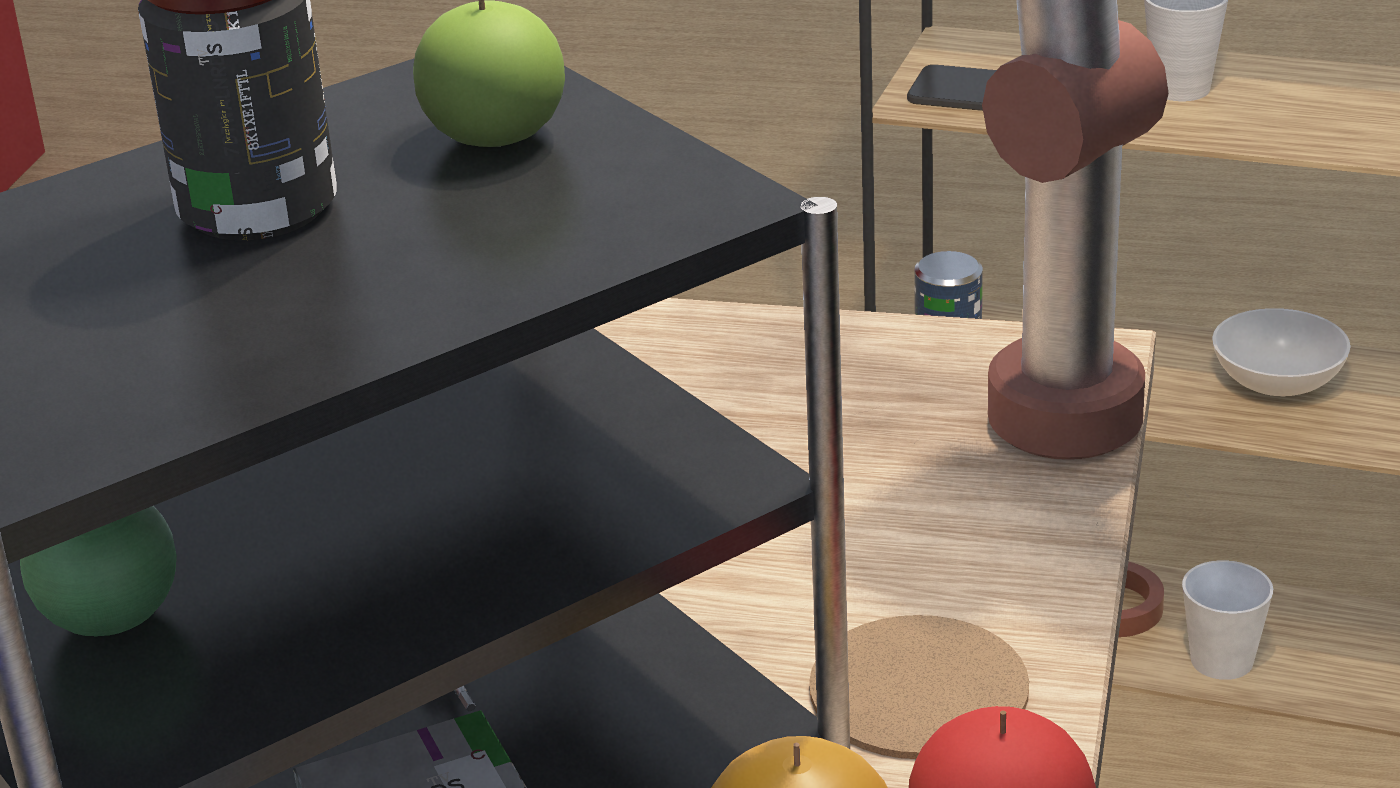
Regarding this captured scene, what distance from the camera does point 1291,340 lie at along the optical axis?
242.3cm

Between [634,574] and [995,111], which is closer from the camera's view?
[634,574]

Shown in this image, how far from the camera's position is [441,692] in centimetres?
93.4

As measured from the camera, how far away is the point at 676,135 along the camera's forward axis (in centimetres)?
100.9

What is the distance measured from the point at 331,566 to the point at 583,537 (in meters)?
0.10

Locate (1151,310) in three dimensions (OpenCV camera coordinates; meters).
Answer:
(0.579, -0.107, 3.135)

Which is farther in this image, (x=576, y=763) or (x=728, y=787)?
(x=576, y=763)

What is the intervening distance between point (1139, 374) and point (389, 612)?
0.50 meters

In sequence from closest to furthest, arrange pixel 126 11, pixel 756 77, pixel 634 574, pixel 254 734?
1. pixel 254 734
2. pixel 634 574
3. pixel 756 77
4. pixel 126 11

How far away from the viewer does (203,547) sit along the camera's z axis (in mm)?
1003

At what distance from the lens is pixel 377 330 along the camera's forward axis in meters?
0.88

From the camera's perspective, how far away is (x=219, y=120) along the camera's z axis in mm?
916

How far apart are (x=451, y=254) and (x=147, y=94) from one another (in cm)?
307.3

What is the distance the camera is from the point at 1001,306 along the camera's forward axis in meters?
2.54

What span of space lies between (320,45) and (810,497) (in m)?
3.12

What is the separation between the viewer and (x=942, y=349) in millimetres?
1390

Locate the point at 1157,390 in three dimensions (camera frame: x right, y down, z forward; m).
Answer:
(0.447, -0.003, 2.390)

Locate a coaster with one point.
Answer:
(923, 679)
